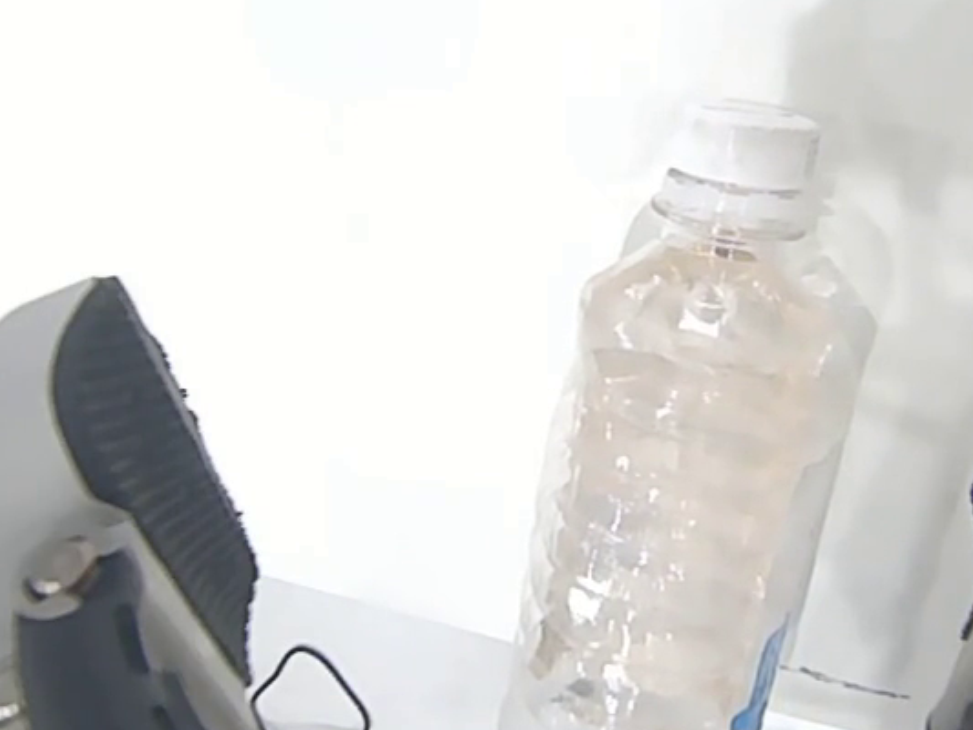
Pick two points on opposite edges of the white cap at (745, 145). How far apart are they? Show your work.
Physical span ≈ 2.6 cm
Opposite edges: (679, 134), (814, 157)
Span in pixels = √((814 - 679)² + (157 - 134)²) = 137 px
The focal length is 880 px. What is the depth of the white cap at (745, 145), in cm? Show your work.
Depth = focal length × physical span / span in pixels = 880 × 2.6 / 137 = 16.7 cm
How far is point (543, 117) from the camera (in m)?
0.212
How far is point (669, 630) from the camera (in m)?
0.186
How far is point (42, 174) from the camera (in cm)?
25.5
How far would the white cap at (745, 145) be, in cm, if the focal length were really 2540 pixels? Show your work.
Depth = focal length × physical span / span in pixels = 2540 × 2.6 / 137 = 48.2 cm
